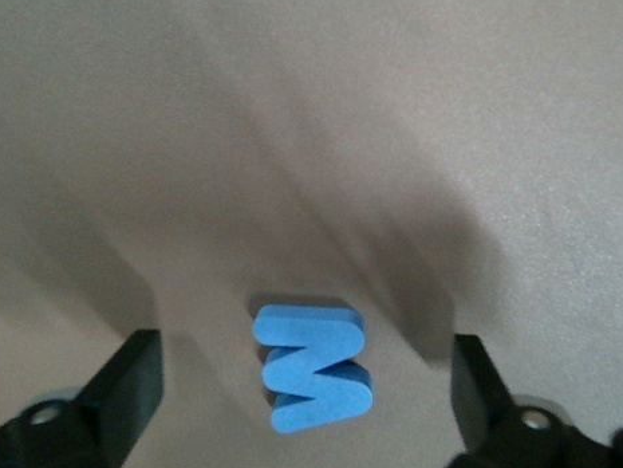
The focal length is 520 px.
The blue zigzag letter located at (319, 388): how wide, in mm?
28 millimetres
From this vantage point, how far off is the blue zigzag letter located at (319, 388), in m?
0.150 metres
